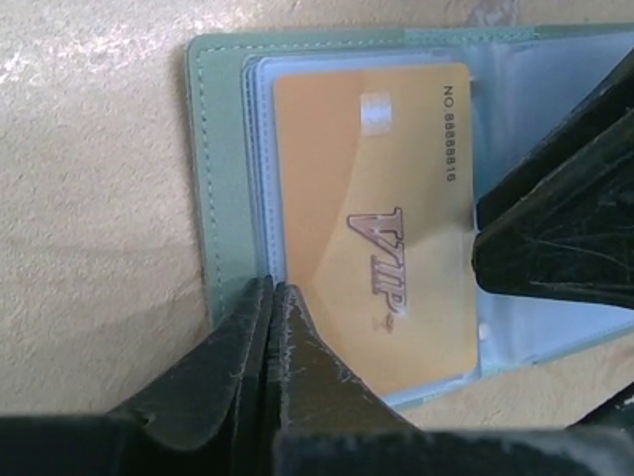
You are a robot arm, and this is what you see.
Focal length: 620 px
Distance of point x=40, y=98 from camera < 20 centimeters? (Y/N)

Y

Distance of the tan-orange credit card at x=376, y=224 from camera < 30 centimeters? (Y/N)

Y

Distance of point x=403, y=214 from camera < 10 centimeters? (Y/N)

N

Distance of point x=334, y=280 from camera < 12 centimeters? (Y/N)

N

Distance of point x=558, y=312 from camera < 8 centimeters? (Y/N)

N

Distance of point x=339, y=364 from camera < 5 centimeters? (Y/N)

N

